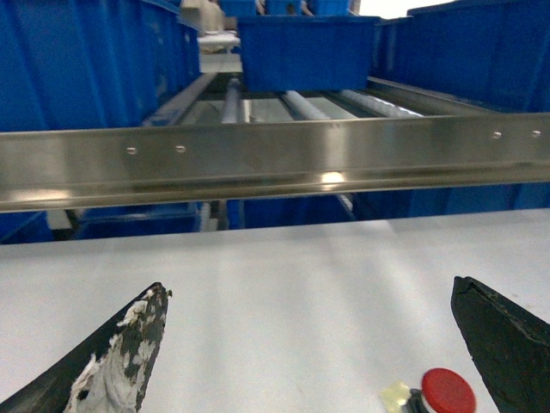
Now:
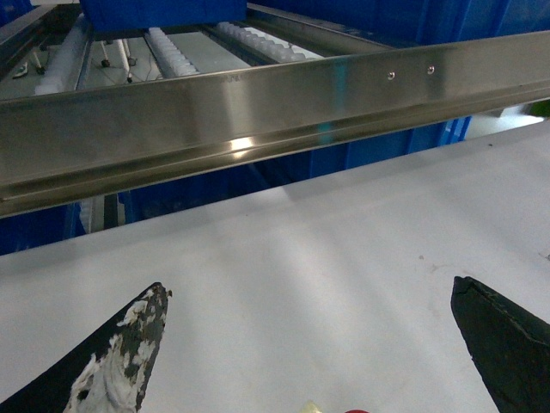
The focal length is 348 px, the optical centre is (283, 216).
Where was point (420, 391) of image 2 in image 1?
hidden
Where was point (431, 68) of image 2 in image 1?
[536, 132]
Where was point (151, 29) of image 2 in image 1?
[289, 92]
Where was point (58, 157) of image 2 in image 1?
[238, 164]
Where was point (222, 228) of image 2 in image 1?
[333, 242]
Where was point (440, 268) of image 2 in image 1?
[534, 308]
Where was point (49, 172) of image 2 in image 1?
[229, 174]
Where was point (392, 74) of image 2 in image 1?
[497, 133]
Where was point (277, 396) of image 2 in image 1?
[371, 370]
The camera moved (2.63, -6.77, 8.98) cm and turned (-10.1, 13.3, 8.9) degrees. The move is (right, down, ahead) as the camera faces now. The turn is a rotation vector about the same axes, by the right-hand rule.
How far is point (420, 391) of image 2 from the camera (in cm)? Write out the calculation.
Match in image 1: hidden, so can't triangulate
Depth ≈ 28.9 cm
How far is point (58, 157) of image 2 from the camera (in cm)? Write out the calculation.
Match in image 1: (238, 164)
Lens distortion: small
With the camera's turn undone = (238, 164) rotated by (10.1, -13.3, -8.9) degrees = (134, 109)
Disparity in x = 134 - 58 = 76 px
Pixels from centre = 134 - 283 = -149 px
Depth = (focal length · move right - pixels from centre · move ahead) / disparity = (348 · 2.63 - (-149) · 8.98) / 76 = (915.24 - (-1338.02)) / 76 = 2253.26 / 76 = 29.6 cm
